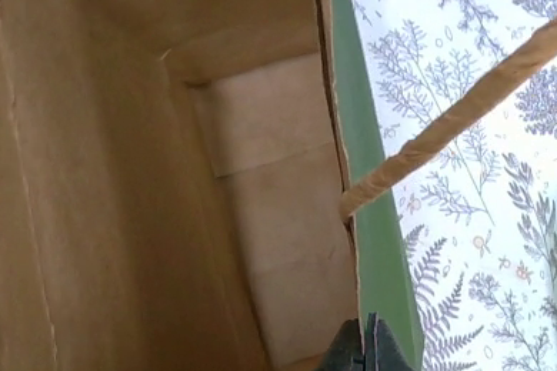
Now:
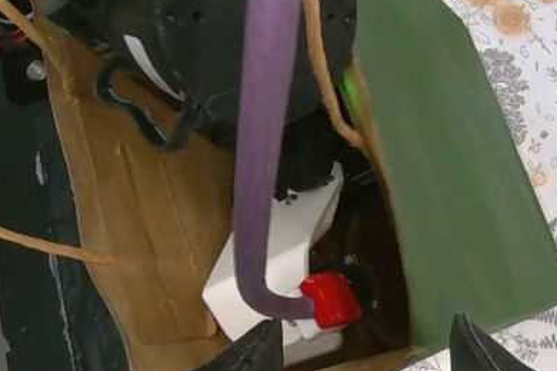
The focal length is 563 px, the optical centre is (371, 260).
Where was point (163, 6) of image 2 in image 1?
moved
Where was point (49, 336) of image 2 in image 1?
out of view
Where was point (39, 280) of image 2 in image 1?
out of view
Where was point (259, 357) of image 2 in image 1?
on the gripper
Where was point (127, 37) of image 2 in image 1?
out of view
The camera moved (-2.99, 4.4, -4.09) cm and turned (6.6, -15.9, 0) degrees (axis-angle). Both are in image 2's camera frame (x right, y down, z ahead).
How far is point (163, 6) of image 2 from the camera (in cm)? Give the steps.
In image 1: it moved, so can't triangulate
Depth ≈ 12.5 cm
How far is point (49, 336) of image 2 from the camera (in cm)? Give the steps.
In image 1: out of view, so can't triangulate
Depth ≈ 45.7 cm
